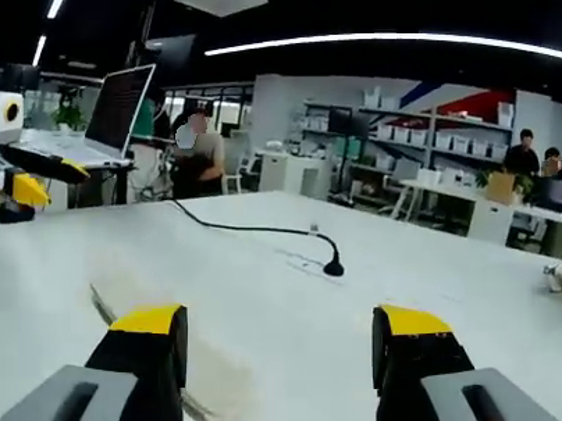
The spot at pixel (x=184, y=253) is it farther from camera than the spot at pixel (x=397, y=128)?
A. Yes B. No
B
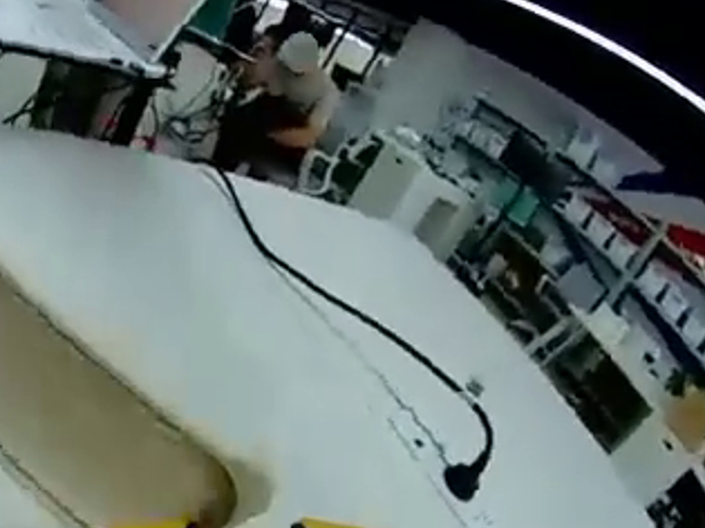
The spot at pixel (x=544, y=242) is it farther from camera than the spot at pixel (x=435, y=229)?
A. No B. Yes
B
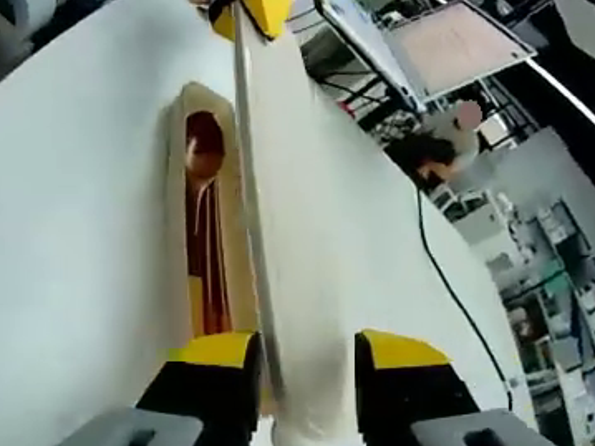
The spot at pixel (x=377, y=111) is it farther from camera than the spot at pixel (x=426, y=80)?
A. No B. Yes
B
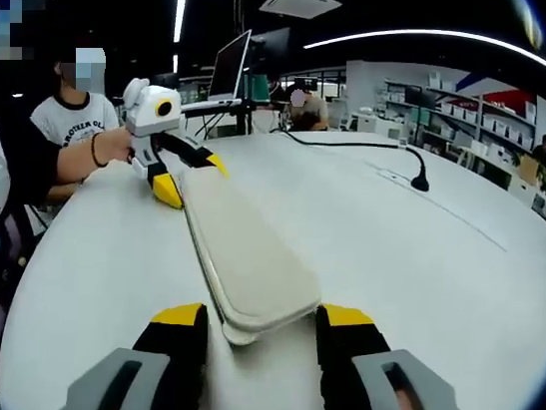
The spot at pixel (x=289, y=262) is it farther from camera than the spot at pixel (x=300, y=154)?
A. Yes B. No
B
